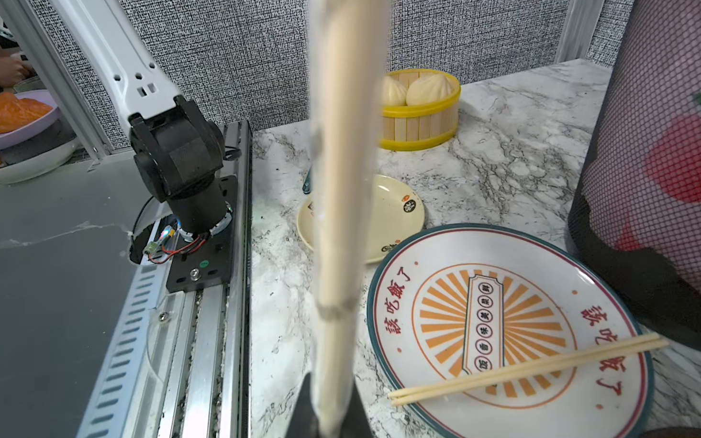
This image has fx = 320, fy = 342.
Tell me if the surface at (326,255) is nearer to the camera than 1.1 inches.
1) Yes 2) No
2
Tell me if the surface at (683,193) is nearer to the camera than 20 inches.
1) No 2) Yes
2
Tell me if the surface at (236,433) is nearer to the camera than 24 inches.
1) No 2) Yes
2
